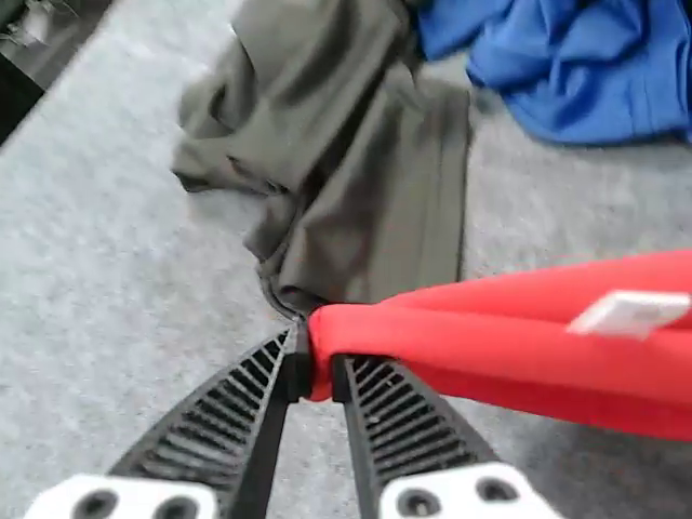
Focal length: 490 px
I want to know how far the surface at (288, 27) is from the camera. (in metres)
Estimated at 0.253 m.
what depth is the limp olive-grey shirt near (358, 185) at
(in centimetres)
Roughly 22.9 cm.
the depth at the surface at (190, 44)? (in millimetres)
337 mm.
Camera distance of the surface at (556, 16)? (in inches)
9.0 in from the camera.
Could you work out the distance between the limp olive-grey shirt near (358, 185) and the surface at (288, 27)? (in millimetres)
About 94 mm apart.
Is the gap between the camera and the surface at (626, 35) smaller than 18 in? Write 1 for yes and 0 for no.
1
